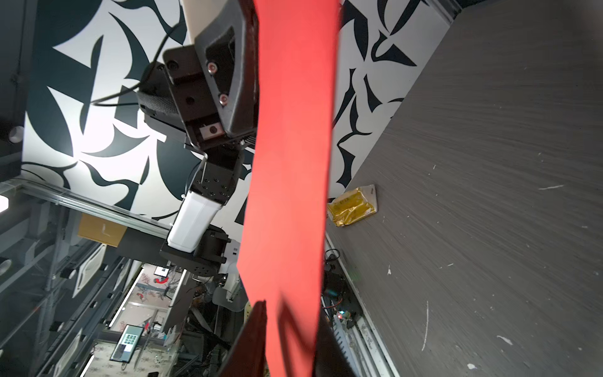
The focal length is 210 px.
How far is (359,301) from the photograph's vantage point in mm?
540

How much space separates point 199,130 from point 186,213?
0.687 ft

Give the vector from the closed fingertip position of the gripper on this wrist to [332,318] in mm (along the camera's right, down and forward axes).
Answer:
(114, 277, 485)

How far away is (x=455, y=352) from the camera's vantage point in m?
0.336

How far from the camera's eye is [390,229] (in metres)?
0.533

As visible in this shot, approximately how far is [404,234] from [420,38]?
56.9 centimetres

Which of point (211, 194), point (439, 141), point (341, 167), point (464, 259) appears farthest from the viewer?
point (341, 167)

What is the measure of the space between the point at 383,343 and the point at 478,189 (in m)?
0.343

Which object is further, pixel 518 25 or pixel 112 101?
pixel 112 101

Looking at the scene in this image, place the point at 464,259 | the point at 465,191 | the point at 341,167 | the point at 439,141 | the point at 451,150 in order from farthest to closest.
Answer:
the point at 341,167
the point at 439,141
the point at 451,150
the point at 465,191
the point at 464,259

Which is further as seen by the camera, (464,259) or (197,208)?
(464,259)

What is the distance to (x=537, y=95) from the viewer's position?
36.1 centimetres

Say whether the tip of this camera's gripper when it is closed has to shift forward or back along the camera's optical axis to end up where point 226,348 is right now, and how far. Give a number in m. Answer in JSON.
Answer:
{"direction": "back", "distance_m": 0.029}

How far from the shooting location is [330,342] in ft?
0.214

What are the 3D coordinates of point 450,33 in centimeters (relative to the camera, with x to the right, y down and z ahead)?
(44.8, -40.7, 58.7)

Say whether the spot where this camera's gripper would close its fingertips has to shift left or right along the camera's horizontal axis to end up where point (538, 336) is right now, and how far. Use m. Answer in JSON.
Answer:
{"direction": "right", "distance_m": 0.318}

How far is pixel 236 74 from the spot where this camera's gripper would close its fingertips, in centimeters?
12.3

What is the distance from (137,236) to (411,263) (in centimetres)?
89.9

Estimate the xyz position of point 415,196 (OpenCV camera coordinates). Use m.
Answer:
(0.299, 0.014, 0.505)

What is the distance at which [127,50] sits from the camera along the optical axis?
0.546m

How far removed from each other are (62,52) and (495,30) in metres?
1.032

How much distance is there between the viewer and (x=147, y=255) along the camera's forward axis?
792 millimetres

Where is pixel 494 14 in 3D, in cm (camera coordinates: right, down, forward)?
(47.4, -38.0, 48.8)

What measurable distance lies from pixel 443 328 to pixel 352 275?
250mm

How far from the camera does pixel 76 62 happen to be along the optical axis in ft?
1.763

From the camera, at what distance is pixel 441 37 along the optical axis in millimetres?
655

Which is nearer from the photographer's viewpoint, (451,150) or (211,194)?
(211,194)
